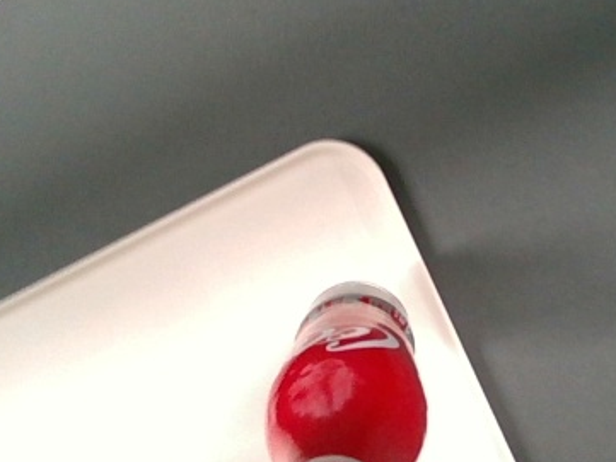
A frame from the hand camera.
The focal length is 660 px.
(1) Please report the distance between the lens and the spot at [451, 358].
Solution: Looks like 35.5 cm.
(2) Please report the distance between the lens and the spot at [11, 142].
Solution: Looks like 40.9 cm.
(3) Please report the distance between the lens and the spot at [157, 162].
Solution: Looks like 38.9 cm.
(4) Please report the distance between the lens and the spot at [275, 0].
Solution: Looks like 36.8 cm.
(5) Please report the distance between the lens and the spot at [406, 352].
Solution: Looks like 20.1 cm.
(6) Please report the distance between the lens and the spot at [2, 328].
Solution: Looks like 41.8 cm.
